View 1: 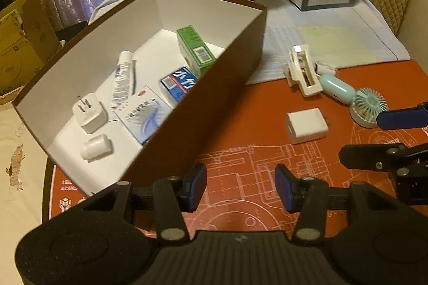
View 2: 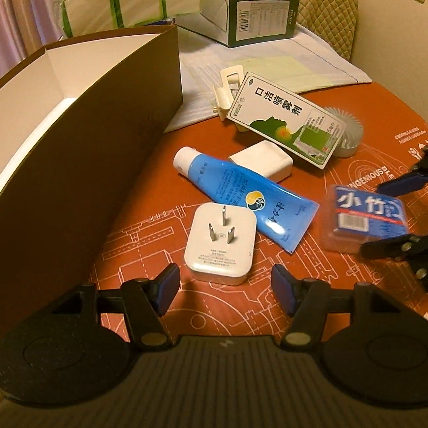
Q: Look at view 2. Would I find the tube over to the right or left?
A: Right
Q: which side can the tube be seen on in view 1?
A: Left
